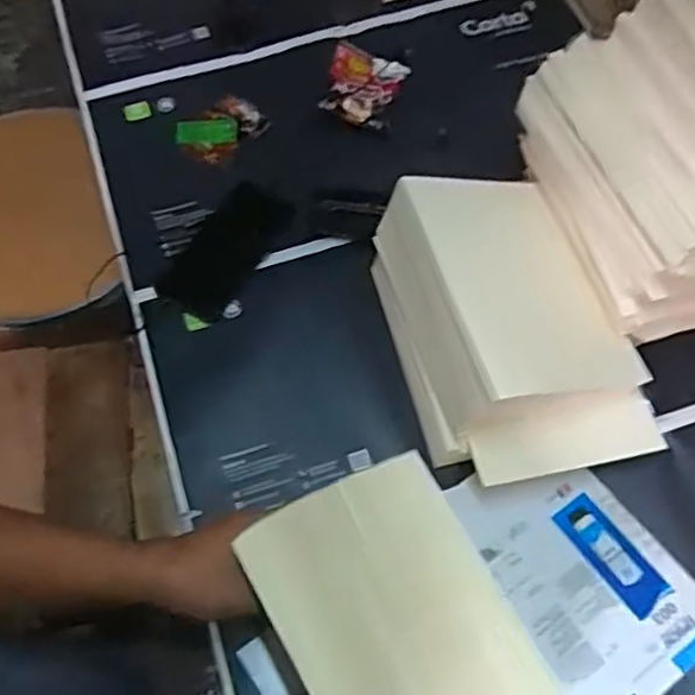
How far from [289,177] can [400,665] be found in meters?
0.510

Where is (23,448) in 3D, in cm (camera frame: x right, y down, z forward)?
(-36.8, 11.4, 80.0)

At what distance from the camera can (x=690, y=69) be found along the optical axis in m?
0.549

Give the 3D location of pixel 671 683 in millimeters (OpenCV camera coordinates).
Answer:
(248, 258, 561)

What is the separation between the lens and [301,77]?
32.32 inches

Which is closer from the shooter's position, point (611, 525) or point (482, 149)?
point (611, 525)

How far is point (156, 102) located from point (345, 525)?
1.888ft

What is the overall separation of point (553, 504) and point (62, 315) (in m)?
0.679

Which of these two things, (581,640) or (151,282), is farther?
(151,282)

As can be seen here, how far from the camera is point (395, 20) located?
88.4 centimetres

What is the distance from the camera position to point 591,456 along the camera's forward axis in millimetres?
594

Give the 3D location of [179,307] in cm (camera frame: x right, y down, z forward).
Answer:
(-16.8, -4.0, 70.9)

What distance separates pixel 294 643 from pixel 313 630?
14 millimetres

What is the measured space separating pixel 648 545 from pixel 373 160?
1.497 ft

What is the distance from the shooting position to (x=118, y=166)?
800mm

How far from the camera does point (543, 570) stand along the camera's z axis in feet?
1.954

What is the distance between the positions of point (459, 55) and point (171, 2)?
364 mm

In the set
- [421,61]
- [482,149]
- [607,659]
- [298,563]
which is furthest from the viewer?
[421,61]

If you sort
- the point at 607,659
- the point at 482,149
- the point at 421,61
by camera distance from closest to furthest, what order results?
the point at 607,659 < the point at 482,149 < the point at 421,61

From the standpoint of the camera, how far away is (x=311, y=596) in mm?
448

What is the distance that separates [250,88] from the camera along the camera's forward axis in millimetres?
819

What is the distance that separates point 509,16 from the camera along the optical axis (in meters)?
0.881

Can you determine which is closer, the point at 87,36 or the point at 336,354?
the point at 336,354
